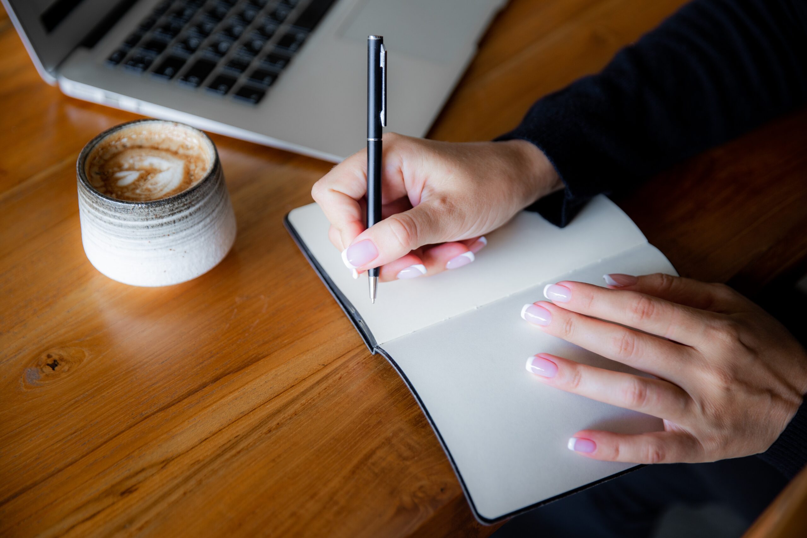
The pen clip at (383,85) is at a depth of 36 centimetres.
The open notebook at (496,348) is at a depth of 37 centimetres.
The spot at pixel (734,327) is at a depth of 37 centimetres.
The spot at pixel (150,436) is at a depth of 35 centimetres.
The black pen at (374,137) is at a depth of 37 centimetres.
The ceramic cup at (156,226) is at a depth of 35 centimetres.
